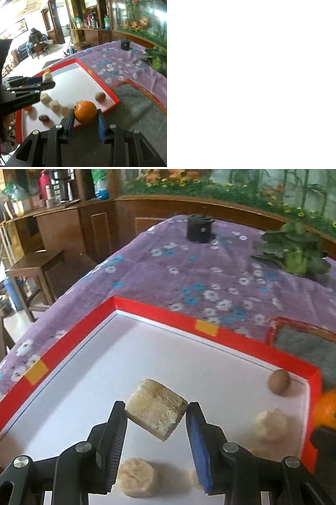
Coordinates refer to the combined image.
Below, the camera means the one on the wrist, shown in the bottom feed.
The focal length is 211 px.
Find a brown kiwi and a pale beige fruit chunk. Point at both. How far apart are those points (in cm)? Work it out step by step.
Brown kiwi: at (278, 381), depth ≈ 17.4 cm
Pale beige fruit chunk: at (156, 414), depth ≈ 10.4 cm
Offset in the image plane ≈ 11.5 cm
Depth offset = 17.4 - 10.4 = 7.0 cm
Straight-line distance = √(offset in the image plane² + depth offset²) = √(11.5² + 7.0²) = 13.5 cm
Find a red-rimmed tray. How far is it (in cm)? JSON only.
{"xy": [158, 311], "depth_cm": 23.6}
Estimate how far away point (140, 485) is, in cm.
12.1
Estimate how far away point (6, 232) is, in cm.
127.1
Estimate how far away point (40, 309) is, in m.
1.38
